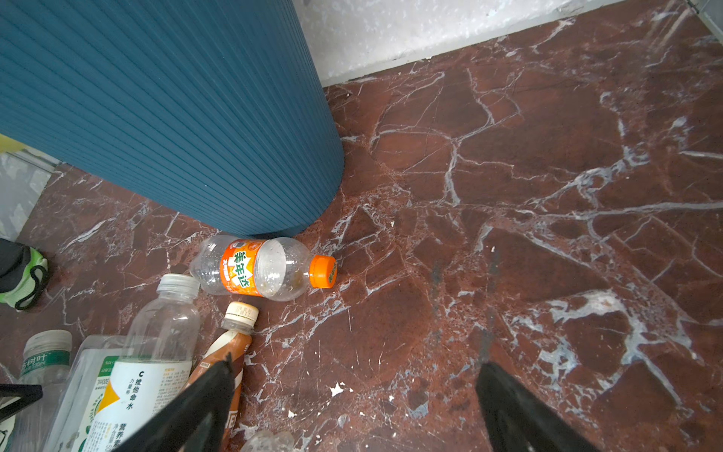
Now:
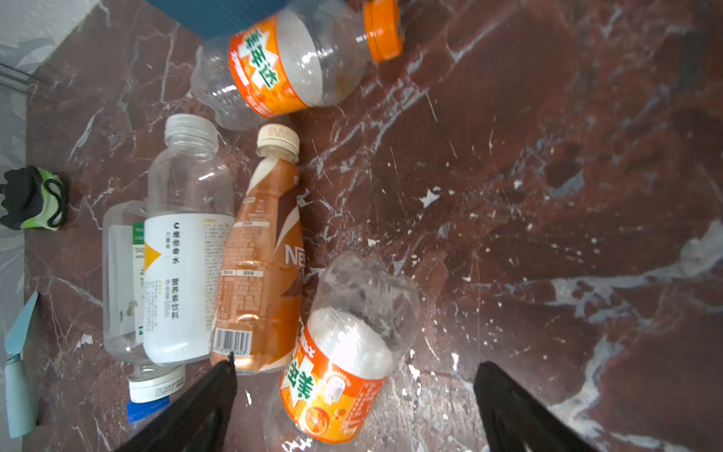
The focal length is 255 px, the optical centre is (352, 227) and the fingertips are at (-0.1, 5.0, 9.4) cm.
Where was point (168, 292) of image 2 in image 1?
[113, 436]
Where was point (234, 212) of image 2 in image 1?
[192, 360]
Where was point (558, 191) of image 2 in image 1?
[413, 412]
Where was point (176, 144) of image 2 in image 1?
[164, 298]
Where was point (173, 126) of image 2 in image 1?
[167, 283]
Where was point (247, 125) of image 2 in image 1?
[222, 294]
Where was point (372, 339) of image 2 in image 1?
out of view
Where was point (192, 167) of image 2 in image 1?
[170, 316]
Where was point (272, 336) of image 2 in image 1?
out of view
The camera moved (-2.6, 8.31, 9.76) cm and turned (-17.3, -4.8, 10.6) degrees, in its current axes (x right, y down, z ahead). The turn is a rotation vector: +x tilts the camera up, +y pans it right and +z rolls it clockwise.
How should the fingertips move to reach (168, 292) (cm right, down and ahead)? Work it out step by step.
In image 1: (113, 436)
Lens distortion: small, but non-square pixels can throw off triangulation
Depth by eye ≈ 18.1 cm
Right of the camera ≈ -13.0 cm
Down from the camera ≈ 4.3 cm
From the fingertips = (right, down, depth) - fingertips = (-13.0, 4.3, 18.1) - (-0.1, 5.0, 9.4) = (-12.9, -0.7, 8.7) cm
Between the fingers? no
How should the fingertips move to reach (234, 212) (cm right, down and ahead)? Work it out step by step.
In image 1: (192, 360)
Lens distortion: small, but non-square pixels can throw off triangulation
Depth by eye ≈ 23.6 cm
Right of the camera = (x - centre x) * depth / focal length = (234 - 352) * 23.6 / 255 = -10.9 cm
Down from the camera = (y - centre y) * depth / focal length = (212 - 227) * 23.6 / 255 = -1.4 cm
From the fingertips = (right, down, depth) - fingertips = (-10.9, -1.4, 23.6) - (-0.1, 5.0, 9.4) = (-10.8, -6.4, 14.2) cm
Between the fingers? no
